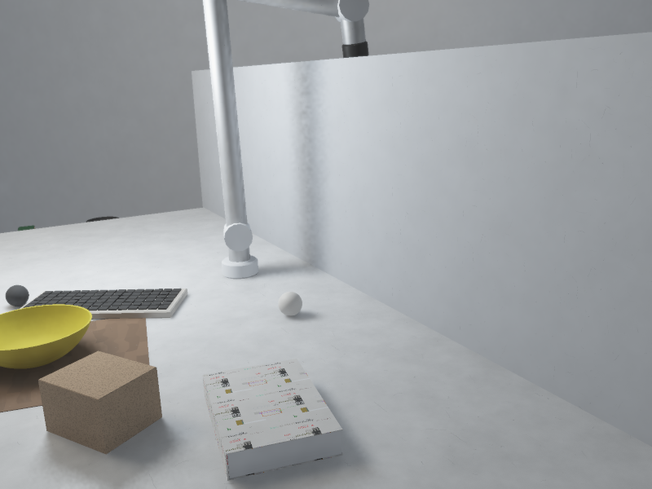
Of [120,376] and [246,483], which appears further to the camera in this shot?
[120,376]

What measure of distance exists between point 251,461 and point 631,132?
1.818 feet

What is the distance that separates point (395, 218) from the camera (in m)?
1.099

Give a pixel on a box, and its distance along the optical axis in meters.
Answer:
[101, 400], 0.708 meters

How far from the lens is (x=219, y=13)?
47.94 inches

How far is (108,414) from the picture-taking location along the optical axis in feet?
2.361

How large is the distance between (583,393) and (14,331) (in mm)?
893

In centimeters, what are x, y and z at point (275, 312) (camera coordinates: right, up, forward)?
(-9.6, -12.8, 115.0)

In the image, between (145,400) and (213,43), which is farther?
(213,43)

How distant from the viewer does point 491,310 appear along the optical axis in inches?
35.97

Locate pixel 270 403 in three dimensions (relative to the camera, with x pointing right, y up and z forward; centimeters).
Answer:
(-7.0, -19.9, 76.0)

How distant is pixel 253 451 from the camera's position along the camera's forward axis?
673 mm

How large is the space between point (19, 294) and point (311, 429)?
2.567 feet

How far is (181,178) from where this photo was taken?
3.740 meters

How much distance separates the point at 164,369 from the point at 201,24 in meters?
2.894

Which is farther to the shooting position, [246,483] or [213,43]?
[213,43]

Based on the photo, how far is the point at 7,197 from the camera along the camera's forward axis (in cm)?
442.7

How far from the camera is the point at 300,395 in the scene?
777 millimetres

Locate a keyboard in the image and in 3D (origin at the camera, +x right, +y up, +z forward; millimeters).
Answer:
[116,301], at (-405, -111, 1182)
